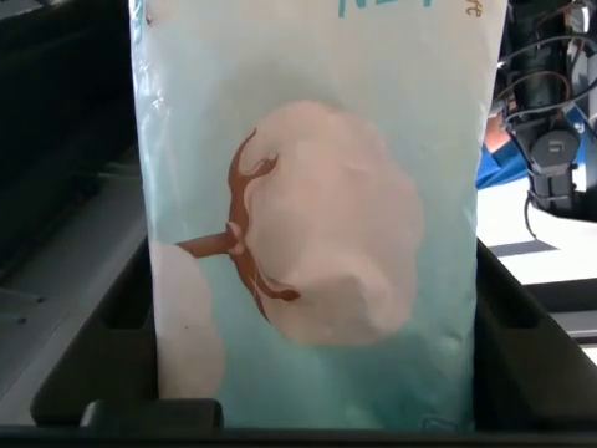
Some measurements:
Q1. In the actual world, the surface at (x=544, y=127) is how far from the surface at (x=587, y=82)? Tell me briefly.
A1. The distance is about 7.2 cm.

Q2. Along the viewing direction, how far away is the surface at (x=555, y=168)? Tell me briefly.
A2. It's 61.9 cm away.

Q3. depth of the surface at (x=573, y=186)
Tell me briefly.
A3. Close to 64.1 cm.

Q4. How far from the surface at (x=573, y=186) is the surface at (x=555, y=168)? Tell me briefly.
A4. Best guess: 5.2 cm.

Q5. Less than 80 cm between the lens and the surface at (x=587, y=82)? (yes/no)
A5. yes

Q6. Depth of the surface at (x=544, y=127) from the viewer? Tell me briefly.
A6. Looks like 59.0 cm.

